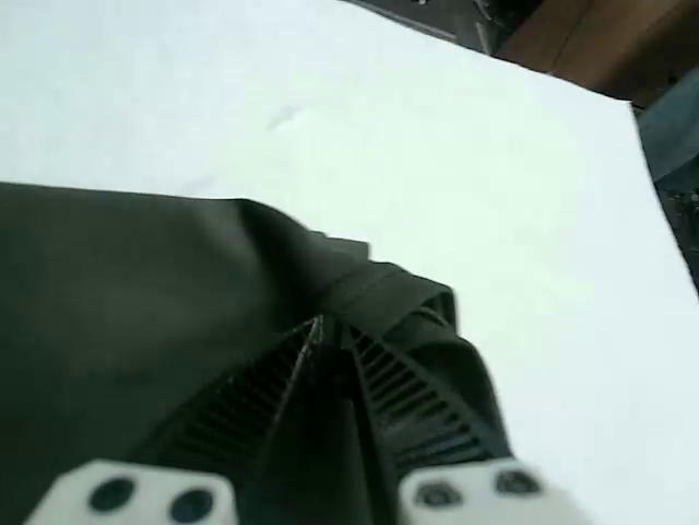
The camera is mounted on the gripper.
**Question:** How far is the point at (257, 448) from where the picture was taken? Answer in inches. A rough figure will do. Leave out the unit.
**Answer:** 3

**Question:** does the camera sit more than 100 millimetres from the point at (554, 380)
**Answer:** yes

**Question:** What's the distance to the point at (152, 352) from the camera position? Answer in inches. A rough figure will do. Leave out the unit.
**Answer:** 5

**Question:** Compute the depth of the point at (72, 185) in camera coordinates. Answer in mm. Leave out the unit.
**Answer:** 149

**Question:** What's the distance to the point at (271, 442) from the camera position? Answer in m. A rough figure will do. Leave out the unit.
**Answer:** 0.09

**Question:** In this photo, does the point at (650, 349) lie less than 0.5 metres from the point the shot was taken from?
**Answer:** yes

